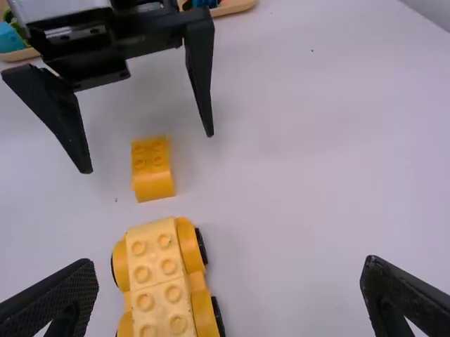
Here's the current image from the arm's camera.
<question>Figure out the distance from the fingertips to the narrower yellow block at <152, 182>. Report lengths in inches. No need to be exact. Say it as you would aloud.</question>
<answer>six inches</answer>
